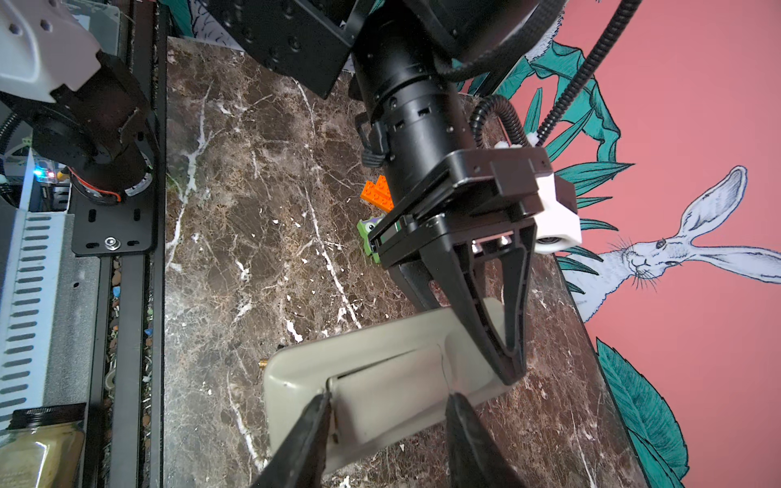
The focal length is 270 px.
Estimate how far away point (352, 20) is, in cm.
12.6
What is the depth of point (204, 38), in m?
0.516
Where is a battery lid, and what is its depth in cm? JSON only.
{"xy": [393, 376], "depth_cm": 11.6}
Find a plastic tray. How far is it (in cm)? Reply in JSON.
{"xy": [371, 346], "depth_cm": 11.7}
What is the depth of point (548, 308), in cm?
55.7
